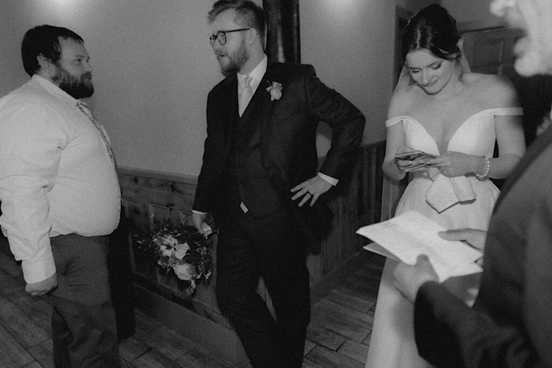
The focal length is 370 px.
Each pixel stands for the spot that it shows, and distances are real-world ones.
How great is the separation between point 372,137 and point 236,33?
2.18 m

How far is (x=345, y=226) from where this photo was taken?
3.09 meters

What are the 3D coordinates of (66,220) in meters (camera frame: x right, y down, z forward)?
(-0.93, 0.16, 1.64)

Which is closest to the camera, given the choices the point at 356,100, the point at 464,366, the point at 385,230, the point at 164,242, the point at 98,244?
the point at 464,366

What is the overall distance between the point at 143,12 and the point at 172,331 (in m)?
2.22

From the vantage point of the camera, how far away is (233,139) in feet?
5.93

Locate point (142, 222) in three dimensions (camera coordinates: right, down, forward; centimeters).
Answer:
(-96, 28, 266)

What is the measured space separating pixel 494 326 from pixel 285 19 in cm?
206

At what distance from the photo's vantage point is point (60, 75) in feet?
5.61

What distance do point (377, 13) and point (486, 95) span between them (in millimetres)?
2390

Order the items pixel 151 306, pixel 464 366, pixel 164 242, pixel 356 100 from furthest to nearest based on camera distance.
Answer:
pixel 356 100 > pixel 151 306 > pixel 164 242 > pixel 464 366

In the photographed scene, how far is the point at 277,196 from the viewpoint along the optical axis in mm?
1770

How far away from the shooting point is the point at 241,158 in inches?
69.3

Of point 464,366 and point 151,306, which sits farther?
point 151,306

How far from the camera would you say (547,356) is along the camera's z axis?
1.84ft

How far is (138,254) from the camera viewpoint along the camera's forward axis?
2.76 meters

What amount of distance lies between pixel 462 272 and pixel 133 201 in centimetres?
239

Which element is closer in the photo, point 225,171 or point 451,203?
point 451,203

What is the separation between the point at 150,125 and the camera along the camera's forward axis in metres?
2.77

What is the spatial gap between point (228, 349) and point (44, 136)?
1.56 meters

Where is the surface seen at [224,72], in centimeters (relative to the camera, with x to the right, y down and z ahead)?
(-27, -58, 194)

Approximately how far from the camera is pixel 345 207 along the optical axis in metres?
3.04

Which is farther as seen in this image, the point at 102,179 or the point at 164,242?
the point at 164,242
